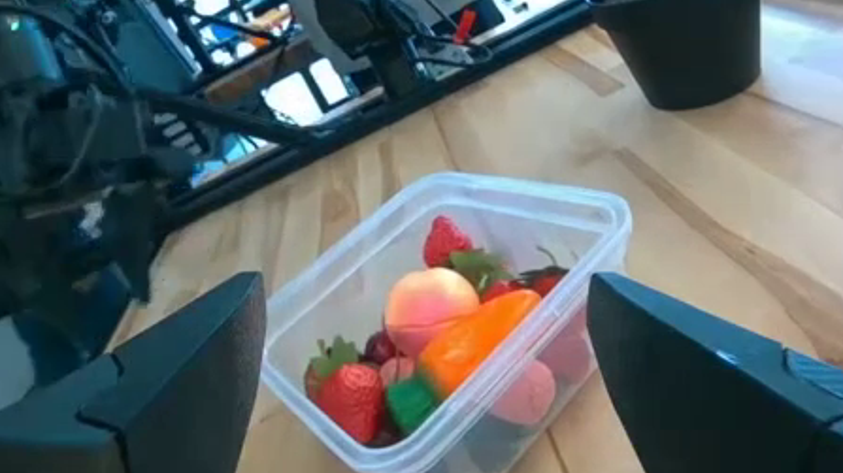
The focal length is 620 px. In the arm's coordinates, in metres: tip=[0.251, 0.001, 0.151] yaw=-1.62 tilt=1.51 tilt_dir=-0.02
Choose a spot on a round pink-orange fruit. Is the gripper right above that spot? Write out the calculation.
Round pink-orange fruit: at (432, 304)
Where the gripper would land: below the picture
Error right in the picture ~ -0.043 m
Error up in the picture ~ 0.172 m
Picture right, in the arm's axes = (cos(yaw), sin(yaw)) = (cos(-1.62), sin(-1.62)) = (-0.049, -0.999)
Picture up, in the arm's axes = (-sin(yaw), cos(yaw)) = (0.999, -0.049)
Move = error right * picture right + error up * picture up = -0.043 * (-0.049, -0.999) + 0.172 * (0.999, -0.049) = (0.174, 0.035) m
Target = tip + move = (0.251, 0.001) + (0.174, 0.035) = (0.425, 0.036) m
Distance to move = sqrt(0.174**2 + 0.035**2) = 0.177 m
Lined up (within 0.02 m)? 0.177 >= 0.02, so no
